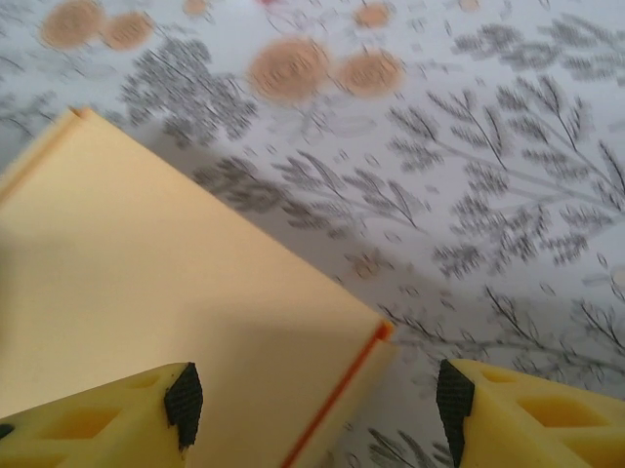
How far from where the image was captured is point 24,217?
138mm

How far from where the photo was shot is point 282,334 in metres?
0.118

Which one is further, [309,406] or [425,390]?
[425,390]

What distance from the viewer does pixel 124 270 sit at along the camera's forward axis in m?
0.128

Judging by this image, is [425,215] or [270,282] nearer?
[270,282]

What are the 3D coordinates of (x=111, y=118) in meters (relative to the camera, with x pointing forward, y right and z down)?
(0.202, -0.109, -0.062)

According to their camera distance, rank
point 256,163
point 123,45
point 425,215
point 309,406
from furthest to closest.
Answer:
1. point 123,45
2. point 256,163
3. point 425,215
4. point 309,406

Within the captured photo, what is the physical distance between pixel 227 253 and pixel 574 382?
0.421ft

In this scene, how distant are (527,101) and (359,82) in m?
0.077

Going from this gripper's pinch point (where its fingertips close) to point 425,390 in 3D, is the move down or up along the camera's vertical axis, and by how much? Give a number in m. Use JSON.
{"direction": "down", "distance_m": 0.022}

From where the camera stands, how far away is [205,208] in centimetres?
13.0

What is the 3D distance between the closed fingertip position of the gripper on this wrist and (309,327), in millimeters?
26

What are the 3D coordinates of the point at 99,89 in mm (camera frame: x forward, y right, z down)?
(210, -120, -81)

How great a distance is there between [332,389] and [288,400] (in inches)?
0.54

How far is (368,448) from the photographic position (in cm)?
13.5

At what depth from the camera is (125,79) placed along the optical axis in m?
0.210

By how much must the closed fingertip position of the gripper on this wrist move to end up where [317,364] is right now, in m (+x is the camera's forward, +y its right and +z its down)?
(0.023, 0.000, 0.004)

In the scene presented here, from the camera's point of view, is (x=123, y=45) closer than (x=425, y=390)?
No

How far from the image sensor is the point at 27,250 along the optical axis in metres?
0.135

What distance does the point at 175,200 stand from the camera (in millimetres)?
132

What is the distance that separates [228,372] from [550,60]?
0.192m

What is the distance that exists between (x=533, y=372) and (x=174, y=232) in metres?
0.135

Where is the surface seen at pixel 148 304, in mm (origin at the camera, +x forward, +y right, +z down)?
(124, -54, 23)

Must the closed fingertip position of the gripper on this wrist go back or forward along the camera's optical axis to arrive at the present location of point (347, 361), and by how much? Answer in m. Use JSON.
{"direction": "forward", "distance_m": 0.023}

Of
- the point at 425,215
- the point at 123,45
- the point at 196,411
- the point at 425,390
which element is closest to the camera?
the point at 196,411

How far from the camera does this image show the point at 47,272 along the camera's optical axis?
0.431 ft
